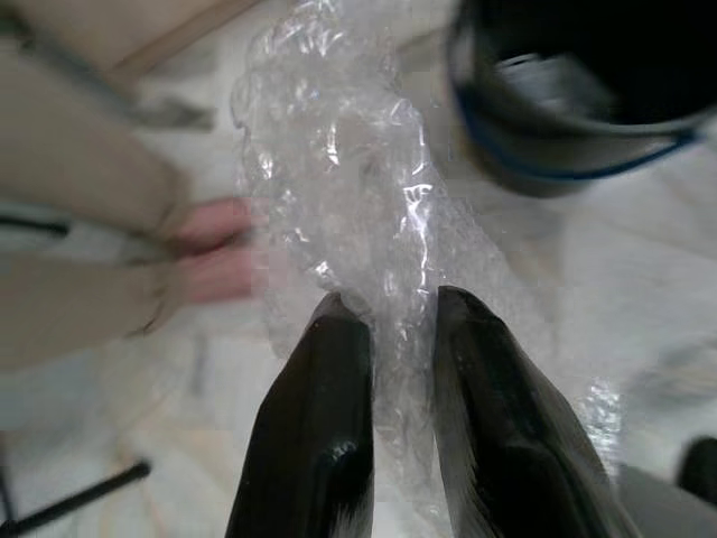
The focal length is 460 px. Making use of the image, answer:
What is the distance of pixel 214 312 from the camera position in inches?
30.71

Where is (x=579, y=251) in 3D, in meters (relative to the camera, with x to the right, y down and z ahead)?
(0.318, -0.020, 0.658)

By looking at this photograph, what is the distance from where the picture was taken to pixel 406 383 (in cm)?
9.0

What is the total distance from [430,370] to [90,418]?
3.021ft

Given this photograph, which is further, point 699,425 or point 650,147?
point 699,425

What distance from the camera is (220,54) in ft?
2.859

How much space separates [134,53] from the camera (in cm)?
81.5

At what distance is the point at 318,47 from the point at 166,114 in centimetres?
85.7

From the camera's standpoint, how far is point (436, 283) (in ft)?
0.301

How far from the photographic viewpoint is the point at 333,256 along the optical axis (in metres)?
0.097

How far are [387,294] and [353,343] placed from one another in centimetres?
1.9

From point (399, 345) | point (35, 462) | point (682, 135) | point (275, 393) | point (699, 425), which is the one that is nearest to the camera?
point (275, 393)

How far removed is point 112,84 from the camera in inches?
33.22

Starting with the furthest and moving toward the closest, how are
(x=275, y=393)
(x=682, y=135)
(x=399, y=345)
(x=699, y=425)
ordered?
(x=699, y=425) → (x=682, y=135) → (x=399, y=345) → (x=275, y=393)

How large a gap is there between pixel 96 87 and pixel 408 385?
37.39 inches

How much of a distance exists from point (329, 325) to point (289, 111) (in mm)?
57

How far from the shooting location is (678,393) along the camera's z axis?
60.2cm

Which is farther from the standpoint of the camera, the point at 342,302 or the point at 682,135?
the point at 682,135

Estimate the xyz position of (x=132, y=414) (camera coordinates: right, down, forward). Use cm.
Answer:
(-39.8, 26.1, 80.0)

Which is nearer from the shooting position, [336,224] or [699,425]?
[336,224]

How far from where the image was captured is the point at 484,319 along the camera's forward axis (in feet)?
0.251

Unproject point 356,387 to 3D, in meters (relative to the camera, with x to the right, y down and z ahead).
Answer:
(0.000, 0.017, 0.066)

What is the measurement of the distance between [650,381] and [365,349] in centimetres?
67.6
